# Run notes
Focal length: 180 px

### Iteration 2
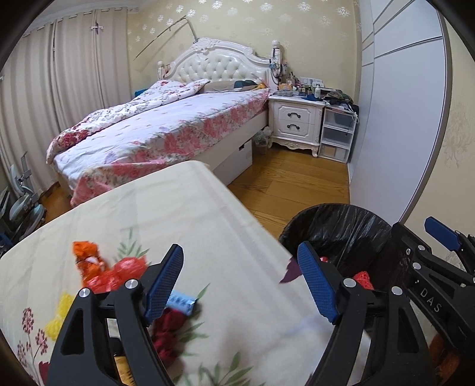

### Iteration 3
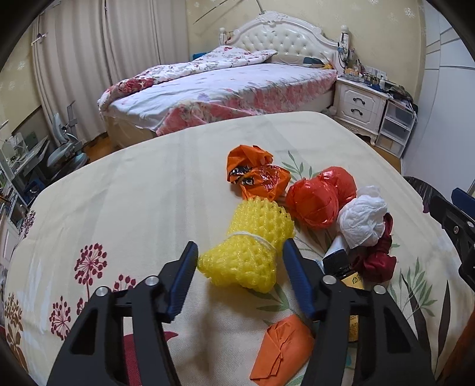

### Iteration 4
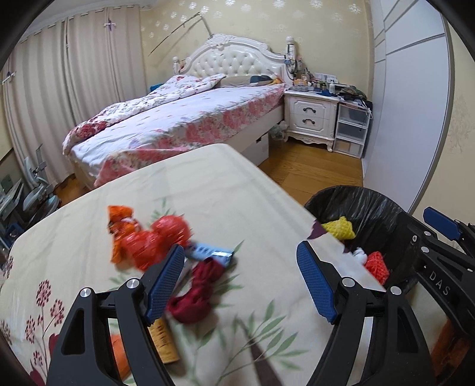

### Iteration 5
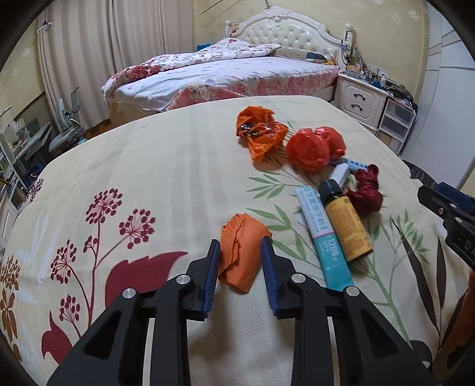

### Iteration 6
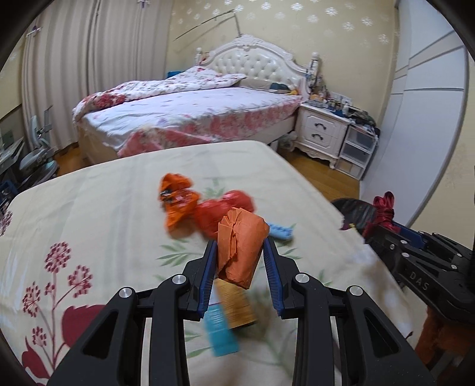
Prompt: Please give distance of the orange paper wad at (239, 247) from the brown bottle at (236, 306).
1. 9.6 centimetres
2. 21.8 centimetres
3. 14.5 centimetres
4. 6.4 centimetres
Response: 4. 6.4 centimetres

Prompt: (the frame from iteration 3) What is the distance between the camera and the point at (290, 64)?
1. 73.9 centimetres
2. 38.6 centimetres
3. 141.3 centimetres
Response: 3. 141.3 centimetres

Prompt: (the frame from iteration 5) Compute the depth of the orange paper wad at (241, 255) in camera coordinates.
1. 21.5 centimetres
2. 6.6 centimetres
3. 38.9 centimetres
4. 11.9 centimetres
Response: 4. 11.9 centimetres

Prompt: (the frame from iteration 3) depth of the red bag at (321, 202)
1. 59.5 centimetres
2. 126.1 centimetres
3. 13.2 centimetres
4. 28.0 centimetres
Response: 3. 13.2 centimetres

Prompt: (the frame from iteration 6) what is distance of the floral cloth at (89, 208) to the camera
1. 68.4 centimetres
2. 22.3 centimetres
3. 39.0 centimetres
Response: 2. 22.3 centimetres

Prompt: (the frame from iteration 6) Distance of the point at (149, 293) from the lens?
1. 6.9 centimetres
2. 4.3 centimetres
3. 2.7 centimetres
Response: 1. 6.9 centimetres

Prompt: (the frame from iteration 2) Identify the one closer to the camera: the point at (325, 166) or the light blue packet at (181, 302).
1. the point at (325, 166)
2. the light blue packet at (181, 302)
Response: 2. the light blue packet at (181, 302)

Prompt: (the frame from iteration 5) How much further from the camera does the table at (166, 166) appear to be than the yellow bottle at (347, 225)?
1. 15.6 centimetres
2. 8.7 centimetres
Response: 2. 8.7 centimetres

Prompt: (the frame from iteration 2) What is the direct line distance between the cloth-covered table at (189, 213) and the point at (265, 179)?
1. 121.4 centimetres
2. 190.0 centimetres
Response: 1. 121.4 centimetres

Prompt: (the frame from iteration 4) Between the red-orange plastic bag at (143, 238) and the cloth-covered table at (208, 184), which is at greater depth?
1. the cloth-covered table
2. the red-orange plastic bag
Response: 1. the cloth-covered table

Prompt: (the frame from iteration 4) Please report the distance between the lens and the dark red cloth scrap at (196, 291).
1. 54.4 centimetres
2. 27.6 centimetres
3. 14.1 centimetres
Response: 3. 14.1 centimetres

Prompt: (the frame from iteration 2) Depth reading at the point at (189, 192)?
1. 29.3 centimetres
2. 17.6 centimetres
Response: 1. 29.3 centimetres

